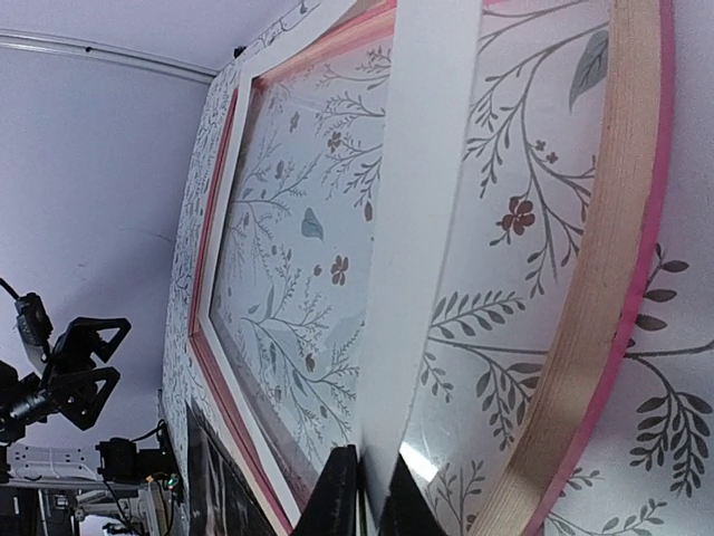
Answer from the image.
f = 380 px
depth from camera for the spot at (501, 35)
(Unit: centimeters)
12.8 cm

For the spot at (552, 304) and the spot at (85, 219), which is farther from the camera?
the spot at (85, 219)

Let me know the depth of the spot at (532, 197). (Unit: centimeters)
11.6 cm

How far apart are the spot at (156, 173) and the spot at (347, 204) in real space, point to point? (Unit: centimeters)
66.4 cm

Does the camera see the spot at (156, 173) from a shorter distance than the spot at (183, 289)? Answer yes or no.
no

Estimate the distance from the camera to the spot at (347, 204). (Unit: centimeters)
20.6 cm

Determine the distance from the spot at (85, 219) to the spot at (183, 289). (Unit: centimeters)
30.6 cm

